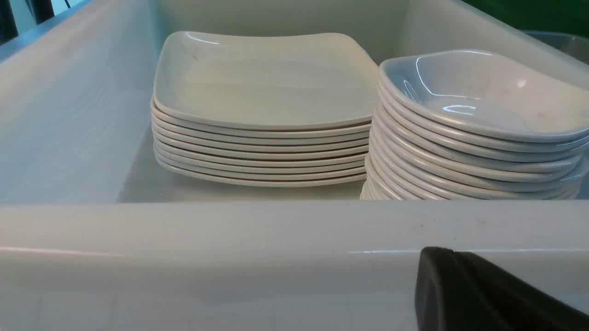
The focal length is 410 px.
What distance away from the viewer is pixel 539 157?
0.724 ft

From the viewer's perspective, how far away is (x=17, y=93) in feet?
0.798

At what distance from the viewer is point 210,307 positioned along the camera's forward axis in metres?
0.133

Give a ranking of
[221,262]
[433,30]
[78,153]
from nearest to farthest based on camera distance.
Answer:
[221,262], [78,153], [433,30]

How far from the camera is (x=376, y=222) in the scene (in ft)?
0.444

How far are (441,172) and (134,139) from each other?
320 mm

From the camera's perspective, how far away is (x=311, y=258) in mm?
125

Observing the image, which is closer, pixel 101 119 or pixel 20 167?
pixel 20 167

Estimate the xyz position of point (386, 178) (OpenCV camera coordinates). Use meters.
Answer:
(0.058, 0.005, 0.267)

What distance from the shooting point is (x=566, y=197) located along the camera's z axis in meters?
0.245

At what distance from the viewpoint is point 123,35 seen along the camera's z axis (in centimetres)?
41.8

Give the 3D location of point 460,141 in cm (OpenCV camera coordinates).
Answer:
(8.7, -1.6, 22.2)

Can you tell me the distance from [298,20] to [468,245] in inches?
18.51

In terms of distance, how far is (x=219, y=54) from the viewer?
0.490m

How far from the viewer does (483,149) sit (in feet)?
0.717

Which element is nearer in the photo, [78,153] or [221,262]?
[221,262]

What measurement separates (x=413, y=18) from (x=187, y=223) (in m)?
0.482

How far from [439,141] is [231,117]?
229mm

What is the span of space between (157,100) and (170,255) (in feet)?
0.842

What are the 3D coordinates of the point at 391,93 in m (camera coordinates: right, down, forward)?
(0.056, -0.045, 0.244)

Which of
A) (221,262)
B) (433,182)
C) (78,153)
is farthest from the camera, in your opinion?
(78,153)

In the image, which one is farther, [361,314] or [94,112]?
[94,112]

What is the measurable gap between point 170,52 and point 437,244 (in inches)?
16.21
